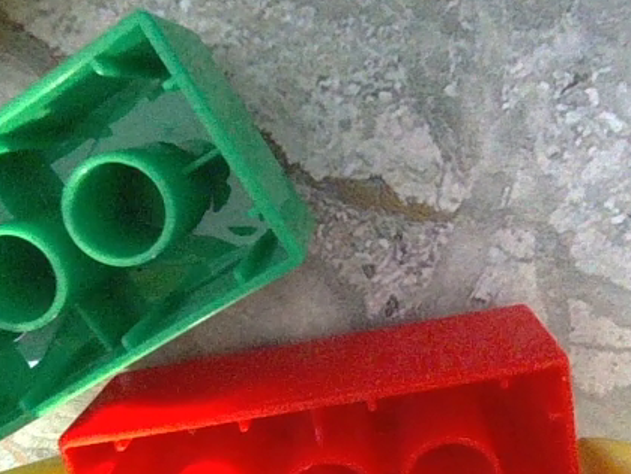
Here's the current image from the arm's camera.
> Distance from the upside-down red brick at <335, 467> to the hollow green brick at <59, 264>? (Unit: cm)
4.4 cm
> From the camera, how far is pixel <552, 431>? (Unit: cm)
7.0 cm
> Compare the hollow green brick at <59, 264> with pixel <442, 280>: which one is closer to the camera?
the hollow green brick at <59, 264>
> At what distance from the camera does the upside-down red brick at <335, 467> appear? (Unit: cm)
7.9 cm
> Quick one: depth of pixel <254, 77>? (Unit: cm)
8.5 cm
